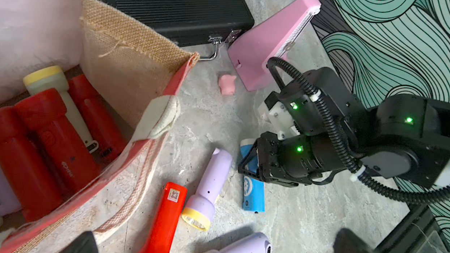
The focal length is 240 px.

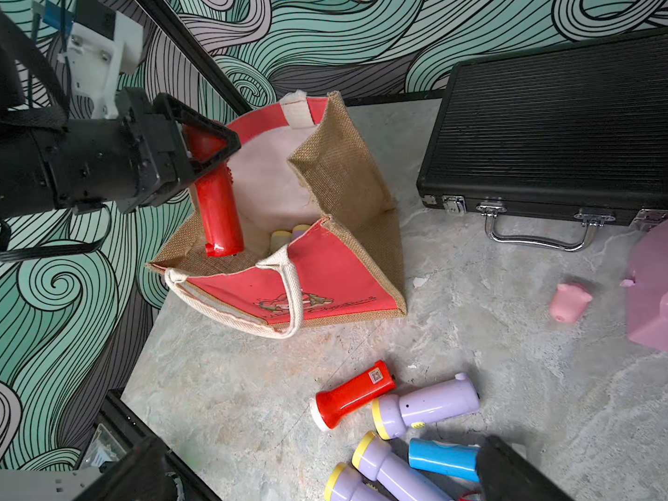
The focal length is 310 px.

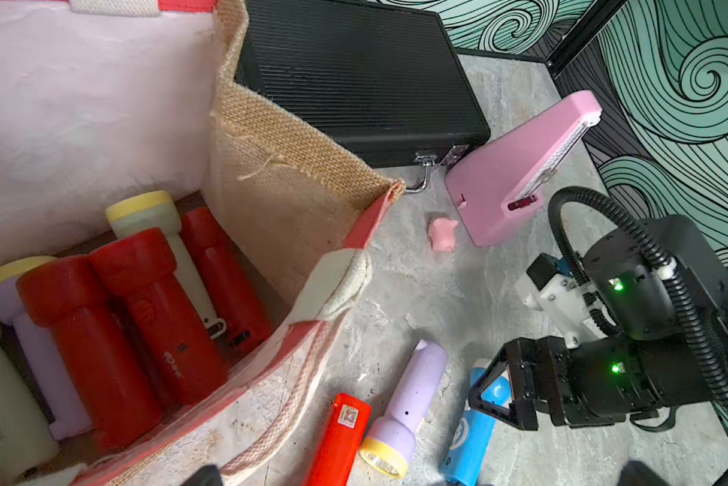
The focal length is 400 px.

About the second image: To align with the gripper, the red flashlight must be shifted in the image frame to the left.
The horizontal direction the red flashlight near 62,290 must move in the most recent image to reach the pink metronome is right.
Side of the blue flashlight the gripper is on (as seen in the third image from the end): left
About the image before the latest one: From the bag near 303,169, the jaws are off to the right as seen in the photo.
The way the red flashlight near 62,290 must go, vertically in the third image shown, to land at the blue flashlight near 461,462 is down.
